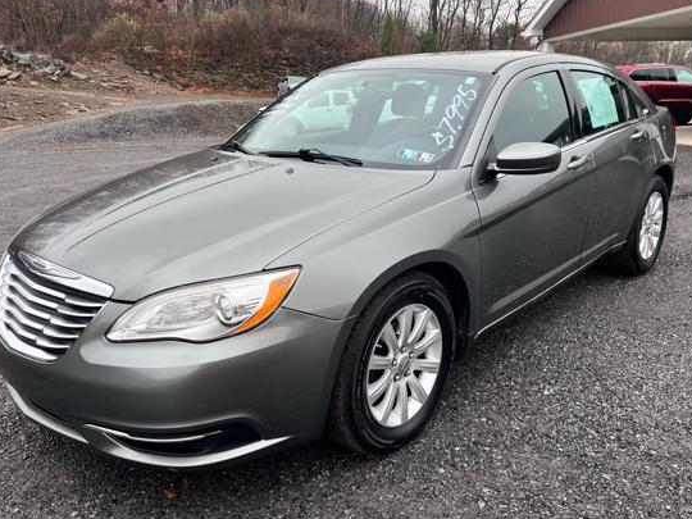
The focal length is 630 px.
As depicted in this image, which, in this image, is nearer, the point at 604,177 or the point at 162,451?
the point at 162,451

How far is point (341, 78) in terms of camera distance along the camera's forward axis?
3.73 metres

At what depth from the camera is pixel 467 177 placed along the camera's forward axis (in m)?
2.77

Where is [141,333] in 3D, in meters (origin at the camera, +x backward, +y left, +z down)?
(-1.99, 0.64, 0.23)

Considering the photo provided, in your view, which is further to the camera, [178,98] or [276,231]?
[178,98]

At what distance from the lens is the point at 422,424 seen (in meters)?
2.62

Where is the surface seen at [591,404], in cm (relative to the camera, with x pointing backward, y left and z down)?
(-290, -114, 68)

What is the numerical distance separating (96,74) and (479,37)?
25.6 meters

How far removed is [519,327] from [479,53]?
166cm

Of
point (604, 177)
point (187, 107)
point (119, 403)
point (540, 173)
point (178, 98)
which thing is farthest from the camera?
point (178, 98)

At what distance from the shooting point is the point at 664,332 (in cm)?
368

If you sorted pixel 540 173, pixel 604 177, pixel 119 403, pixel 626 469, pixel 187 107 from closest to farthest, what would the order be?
pixel 119 403 < pixel 626 469 < pixel 540 173 < pixel 604 177 < pixel 187 107

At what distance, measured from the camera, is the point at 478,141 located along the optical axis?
2890 mm

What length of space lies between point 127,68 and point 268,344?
22.3 metres

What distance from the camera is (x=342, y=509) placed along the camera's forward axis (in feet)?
7.34

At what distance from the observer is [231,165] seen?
3135 mm

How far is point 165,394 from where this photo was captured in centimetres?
192

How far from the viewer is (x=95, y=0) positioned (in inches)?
998

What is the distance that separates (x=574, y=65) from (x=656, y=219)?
154cm

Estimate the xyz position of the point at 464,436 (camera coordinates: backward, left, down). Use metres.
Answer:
(-2.66, -0.51, 0.75)

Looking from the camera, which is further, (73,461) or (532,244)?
(532,244)

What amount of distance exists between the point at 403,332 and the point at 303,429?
57 cm

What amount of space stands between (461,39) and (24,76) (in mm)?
26844
